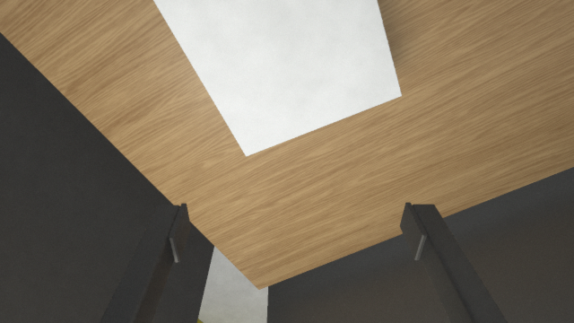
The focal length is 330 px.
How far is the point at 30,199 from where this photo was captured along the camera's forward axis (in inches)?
22.06

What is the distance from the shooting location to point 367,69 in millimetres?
389

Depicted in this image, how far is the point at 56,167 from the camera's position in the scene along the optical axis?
0.631 meters

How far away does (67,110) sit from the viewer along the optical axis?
715mm

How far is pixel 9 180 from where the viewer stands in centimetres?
54.3

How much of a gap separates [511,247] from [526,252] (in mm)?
24

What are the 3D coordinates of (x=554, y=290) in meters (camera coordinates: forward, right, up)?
(0.497, 0.405, -0.195)

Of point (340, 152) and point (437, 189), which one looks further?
point (437, 189)

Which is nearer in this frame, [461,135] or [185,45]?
[185,45]

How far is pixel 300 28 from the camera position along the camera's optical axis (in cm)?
36.4

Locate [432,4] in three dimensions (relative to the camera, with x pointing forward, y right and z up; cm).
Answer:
(42.7, 19.0, 20.5)

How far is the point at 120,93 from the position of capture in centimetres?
48.7

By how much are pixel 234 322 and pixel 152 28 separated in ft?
6.455

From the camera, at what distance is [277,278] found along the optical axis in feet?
2.351

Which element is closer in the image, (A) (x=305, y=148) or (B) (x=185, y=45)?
(B) (x=185, y=45)

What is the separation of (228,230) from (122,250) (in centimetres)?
23.7

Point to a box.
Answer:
[285,62]

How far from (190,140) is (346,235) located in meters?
0.349
